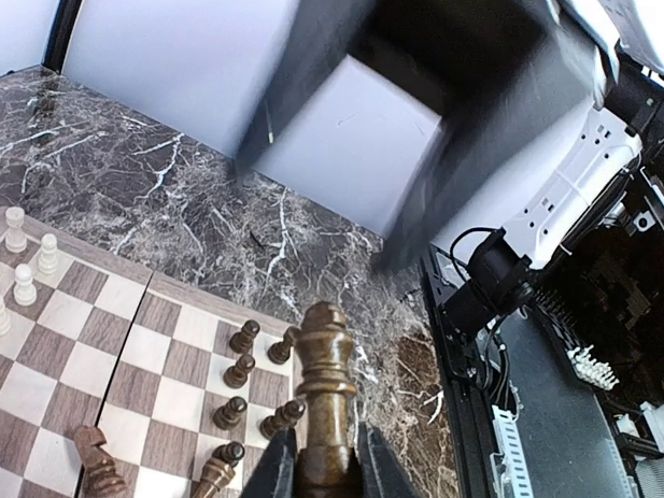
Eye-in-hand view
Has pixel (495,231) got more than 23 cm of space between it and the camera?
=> Yes
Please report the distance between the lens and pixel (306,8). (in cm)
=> Seen from the camera, pixel (306,8) lies at a depth of 7.2 cm.
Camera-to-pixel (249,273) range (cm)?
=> From the viewpoint of this photo, pixel (249,273) is 35.7 cm away.
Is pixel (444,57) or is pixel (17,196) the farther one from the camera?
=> Looking at pixel (444,57) and pixel (17,196), the one further back is pixel (17,196).
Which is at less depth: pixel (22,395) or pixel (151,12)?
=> Of pixel (22,395) and pixel (151,12), the camera is closer to pixel (22,395).
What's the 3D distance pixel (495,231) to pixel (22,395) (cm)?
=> Pixel (22,395) lies at a distance from pixel (495,231) of about 46.8 cm.
